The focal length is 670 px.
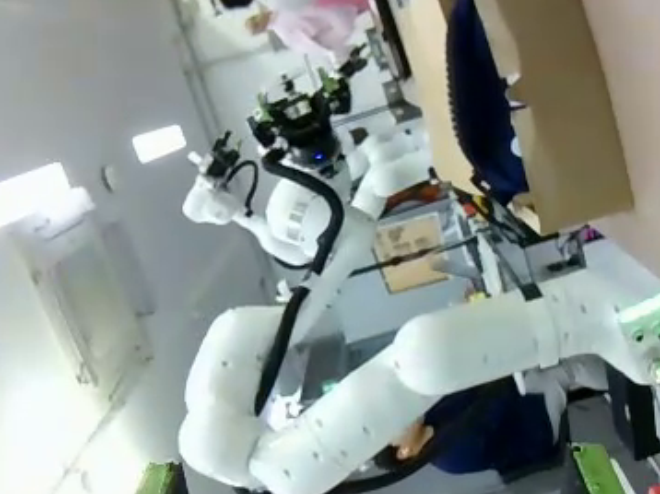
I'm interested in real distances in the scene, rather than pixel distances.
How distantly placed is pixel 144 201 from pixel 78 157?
26.99 inches

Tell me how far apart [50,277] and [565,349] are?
2.381m

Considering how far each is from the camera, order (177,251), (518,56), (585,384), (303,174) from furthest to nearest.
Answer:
(177,251) > (585,384) > (303,174) > (518,56)

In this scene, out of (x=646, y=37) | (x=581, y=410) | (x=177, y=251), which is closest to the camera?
(x=646, y=37)

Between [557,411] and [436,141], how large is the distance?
2.192 meters

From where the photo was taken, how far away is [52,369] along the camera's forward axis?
251.1 centimetres

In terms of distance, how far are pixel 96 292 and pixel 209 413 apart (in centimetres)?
228.8

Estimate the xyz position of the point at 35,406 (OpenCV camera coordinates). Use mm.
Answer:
(-1108, 584, 2315)

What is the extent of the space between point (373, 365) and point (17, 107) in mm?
2542

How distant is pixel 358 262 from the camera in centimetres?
106.9

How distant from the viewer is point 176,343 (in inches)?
146.12

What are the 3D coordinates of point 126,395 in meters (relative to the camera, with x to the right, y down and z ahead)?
(-0.951, 0.681, 2.985)

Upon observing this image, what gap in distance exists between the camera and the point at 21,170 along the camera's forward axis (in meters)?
2.724

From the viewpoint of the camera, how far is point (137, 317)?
3.363 meters

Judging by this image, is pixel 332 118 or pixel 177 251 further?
pixel 177 251

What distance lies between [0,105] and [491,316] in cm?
256.1

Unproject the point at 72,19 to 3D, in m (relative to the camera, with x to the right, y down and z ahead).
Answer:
(-1.501, -1.356, 3.617)

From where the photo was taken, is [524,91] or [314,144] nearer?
[524,91]

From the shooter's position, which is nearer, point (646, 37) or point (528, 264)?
point (646, 37)

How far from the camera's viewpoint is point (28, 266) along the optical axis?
2561 millimetres

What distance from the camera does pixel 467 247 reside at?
2954 mm

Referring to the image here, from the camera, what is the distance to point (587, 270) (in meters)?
0.871

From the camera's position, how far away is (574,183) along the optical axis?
52.3 centimetres
